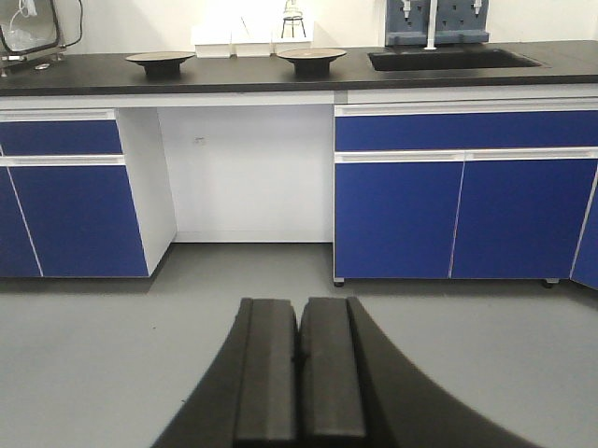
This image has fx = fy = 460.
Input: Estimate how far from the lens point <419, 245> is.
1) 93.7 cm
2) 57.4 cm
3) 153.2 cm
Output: 3)
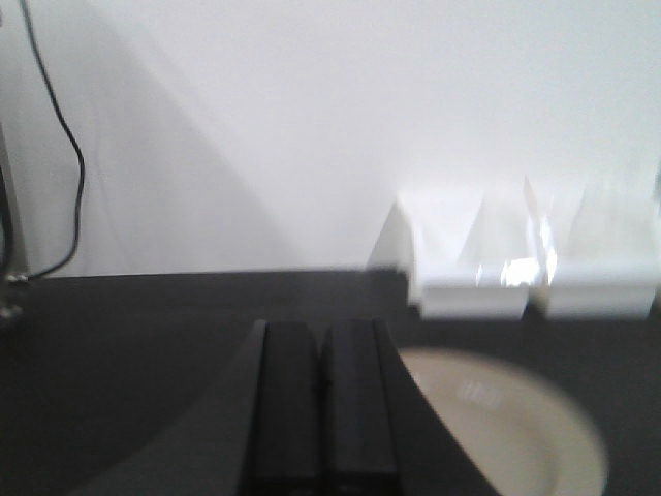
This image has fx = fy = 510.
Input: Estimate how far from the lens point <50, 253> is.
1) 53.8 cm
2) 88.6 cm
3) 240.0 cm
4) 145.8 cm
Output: 2)
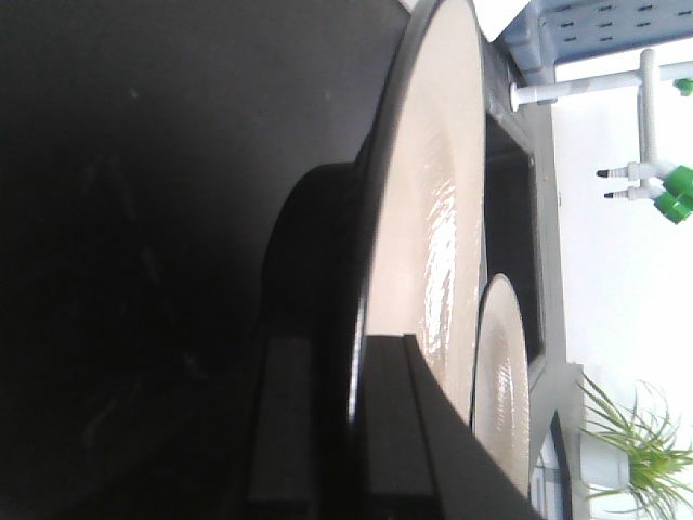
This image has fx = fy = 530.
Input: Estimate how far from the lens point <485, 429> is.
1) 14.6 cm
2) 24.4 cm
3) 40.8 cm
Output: 3)
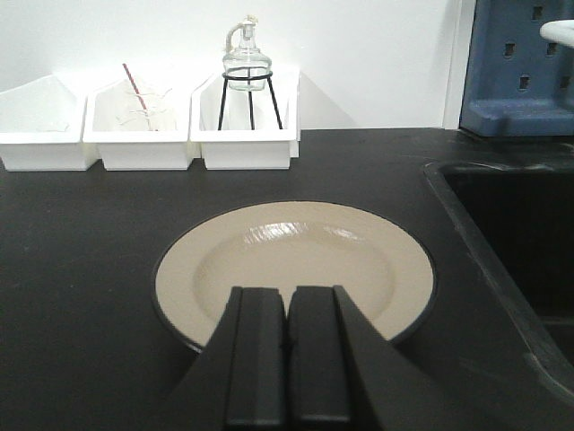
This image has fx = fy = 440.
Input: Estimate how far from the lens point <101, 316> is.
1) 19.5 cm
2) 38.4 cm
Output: 2)
